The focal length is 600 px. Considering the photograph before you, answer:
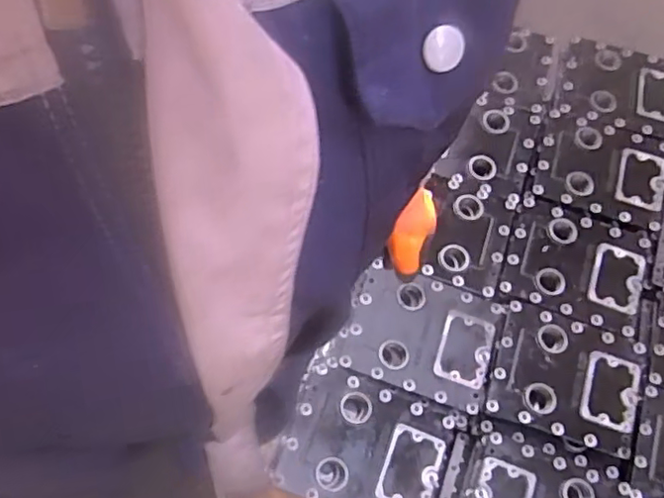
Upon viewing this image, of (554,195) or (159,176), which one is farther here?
(554,195)

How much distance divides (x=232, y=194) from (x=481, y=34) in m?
0.115

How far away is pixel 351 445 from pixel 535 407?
1.105ft

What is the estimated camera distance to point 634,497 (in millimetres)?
988

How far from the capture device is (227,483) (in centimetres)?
42.1

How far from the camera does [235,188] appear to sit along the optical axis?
0.151 meters

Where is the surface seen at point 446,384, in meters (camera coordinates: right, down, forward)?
(0.195, 0.235, 1.013)

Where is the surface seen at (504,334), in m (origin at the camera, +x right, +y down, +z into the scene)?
(0.304, 0.155, 1.067)

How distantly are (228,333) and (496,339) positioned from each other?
0.925m

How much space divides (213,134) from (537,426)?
3.275ft

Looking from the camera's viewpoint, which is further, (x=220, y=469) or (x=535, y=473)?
(x=535, y=473)

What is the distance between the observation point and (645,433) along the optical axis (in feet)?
3.398

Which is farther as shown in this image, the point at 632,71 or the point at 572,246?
the point at 632,71

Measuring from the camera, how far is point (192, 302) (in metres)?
0.183

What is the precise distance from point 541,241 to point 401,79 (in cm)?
103.3

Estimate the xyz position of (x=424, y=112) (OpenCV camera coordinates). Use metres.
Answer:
(0.031, -0.046, 0.217)

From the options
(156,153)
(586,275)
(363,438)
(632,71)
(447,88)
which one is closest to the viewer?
(156,153)

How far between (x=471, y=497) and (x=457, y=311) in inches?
12.54

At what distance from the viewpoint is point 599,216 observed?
120.2 cm

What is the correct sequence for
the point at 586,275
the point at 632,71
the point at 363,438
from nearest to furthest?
1. the point at 363,438
2. the point at 586,275
3. the point at 632,71

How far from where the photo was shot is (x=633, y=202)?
47.74 inches

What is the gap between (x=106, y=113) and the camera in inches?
5.96

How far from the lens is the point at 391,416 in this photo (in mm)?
971
